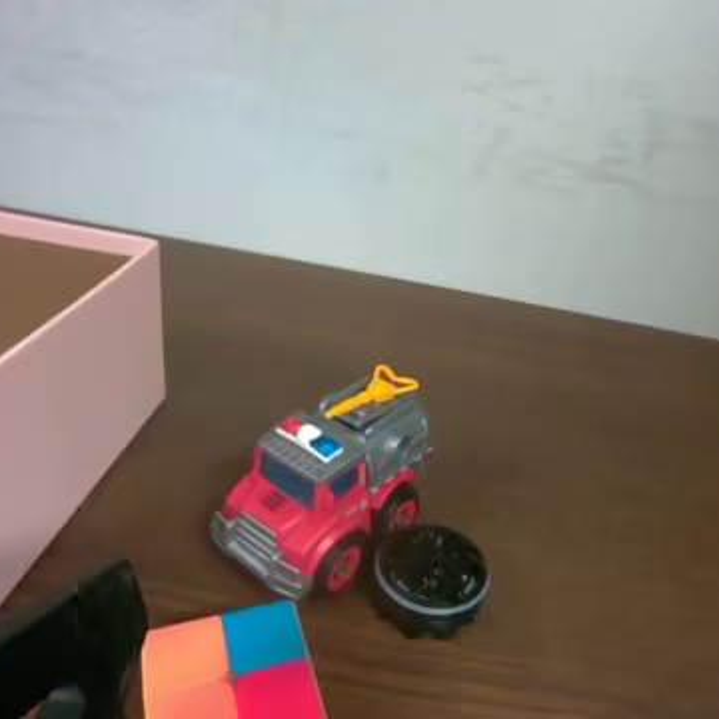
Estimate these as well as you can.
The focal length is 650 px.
Is the red toy truck inside 400mm of the manipulator's finger tips? Yes or no?
Yes.
How far is the small multicoloured puzzle cube laterally from where the fingertips are?
Left by 72mm.
Up or down, and how much, to bring the fingers in line with the small multicoloured puzzle cube in the wrist camera picture?
Down by 103mm.
